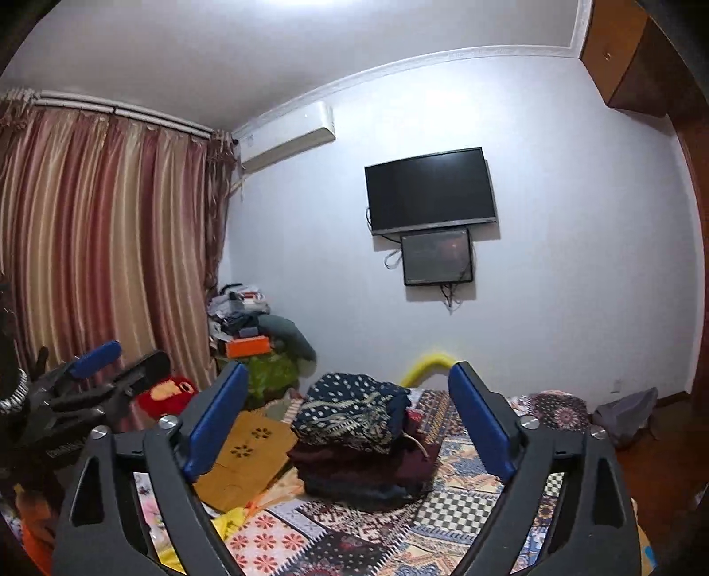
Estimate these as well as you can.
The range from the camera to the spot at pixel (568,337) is 116.2cm.
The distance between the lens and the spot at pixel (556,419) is 59.0cm.
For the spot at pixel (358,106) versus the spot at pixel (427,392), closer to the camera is the spot at pixel (427,392).
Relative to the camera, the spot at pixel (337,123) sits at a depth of 167.4cm.
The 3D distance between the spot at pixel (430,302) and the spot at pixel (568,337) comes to 88.1cm.
